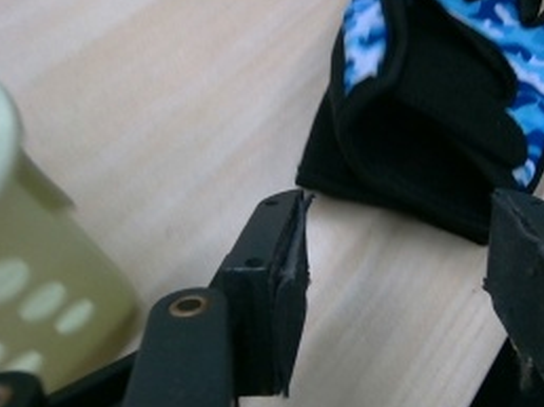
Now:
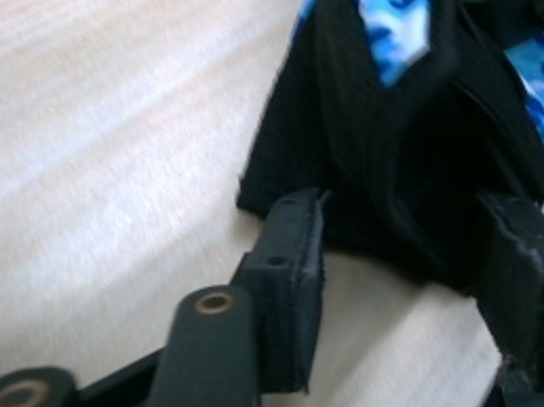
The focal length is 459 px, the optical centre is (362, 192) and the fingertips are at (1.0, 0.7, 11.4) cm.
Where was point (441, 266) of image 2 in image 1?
[460, 222]
